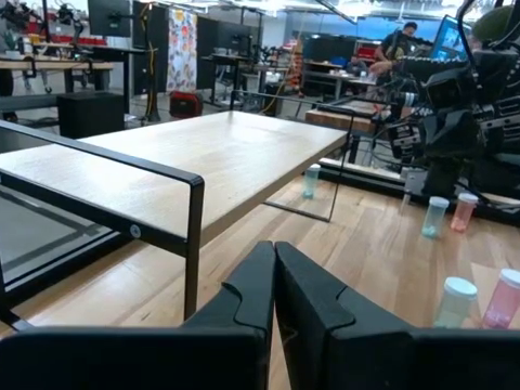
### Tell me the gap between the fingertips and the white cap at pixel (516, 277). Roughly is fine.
~35 cm.

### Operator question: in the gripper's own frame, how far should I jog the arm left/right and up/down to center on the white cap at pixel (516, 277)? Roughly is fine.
Right by 25 cm and down by 13 cm.

